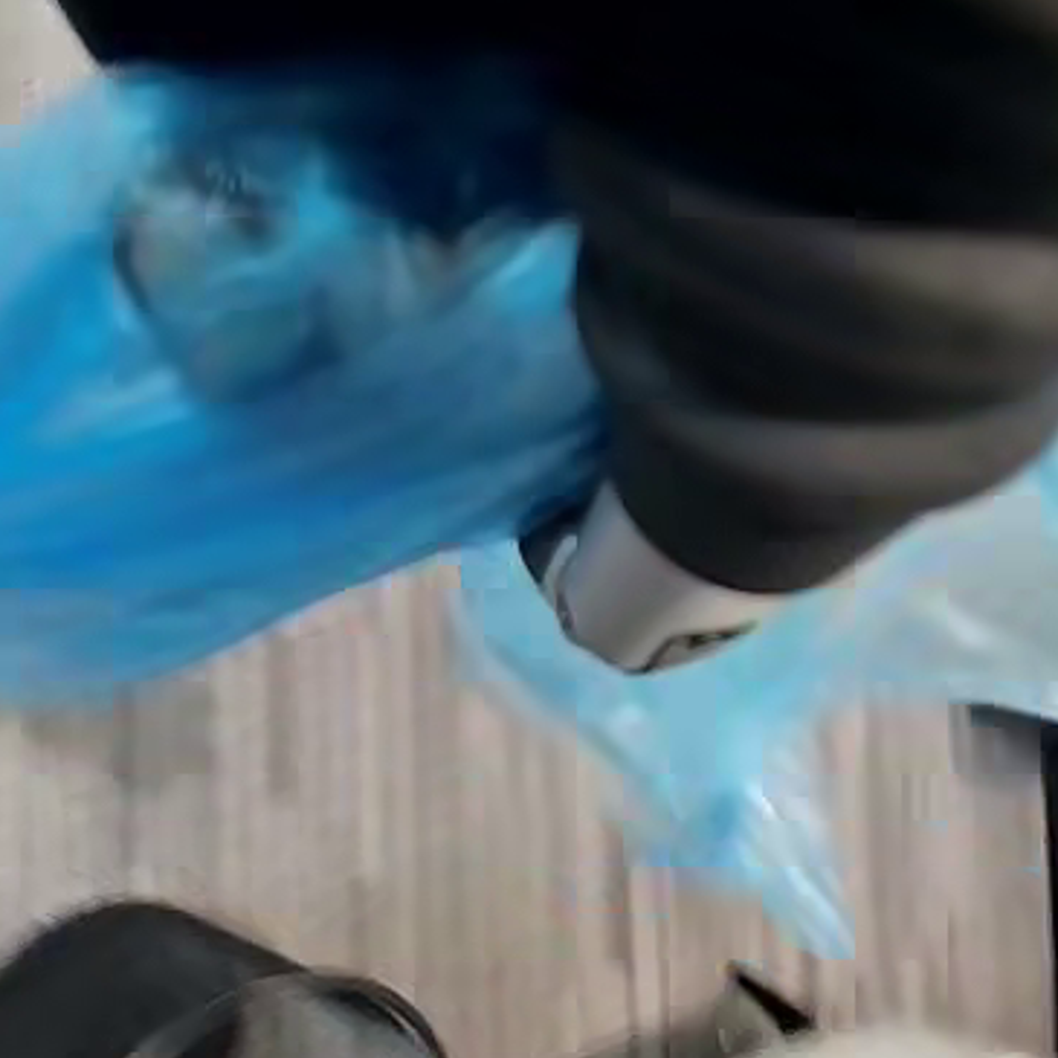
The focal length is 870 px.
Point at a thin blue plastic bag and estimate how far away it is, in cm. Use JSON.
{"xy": [198, 355], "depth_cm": 8.9}
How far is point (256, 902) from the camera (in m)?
0.66
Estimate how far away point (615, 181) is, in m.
0.06
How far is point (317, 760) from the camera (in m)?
0.70
